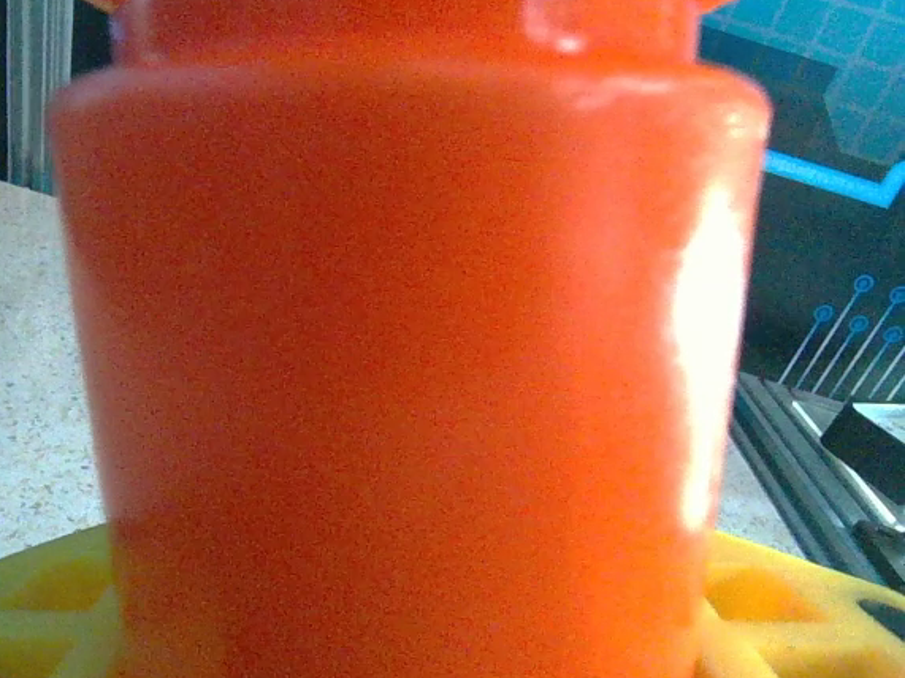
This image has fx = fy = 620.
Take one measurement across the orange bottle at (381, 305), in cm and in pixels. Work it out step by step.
Real span ≈ 5.7 cm
Edge pixels: (75, 305), (744, 305)
Span in the image = 744 - 75 = 669 px
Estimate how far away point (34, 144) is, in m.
0.597
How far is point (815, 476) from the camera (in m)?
0.498
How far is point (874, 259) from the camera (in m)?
0.573
